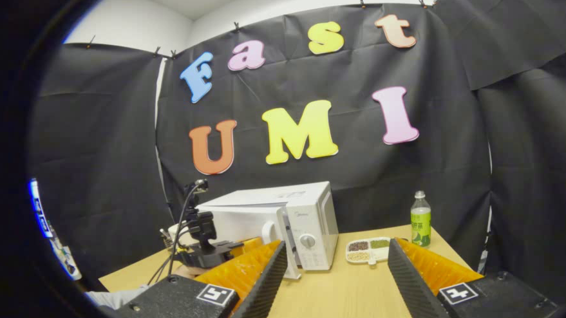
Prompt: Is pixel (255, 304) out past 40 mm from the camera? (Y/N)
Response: Y

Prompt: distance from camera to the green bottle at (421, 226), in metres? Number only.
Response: 0.449

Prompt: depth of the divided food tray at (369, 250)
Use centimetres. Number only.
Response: 55.5

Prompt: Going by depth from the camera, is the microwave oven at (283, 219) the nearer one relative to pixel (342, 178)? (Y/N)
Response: Y

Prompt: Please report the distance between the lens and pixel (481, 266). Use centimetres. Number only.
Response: 55.3

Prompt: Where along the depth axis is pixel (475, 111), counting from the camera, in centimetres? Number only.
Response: 59.1

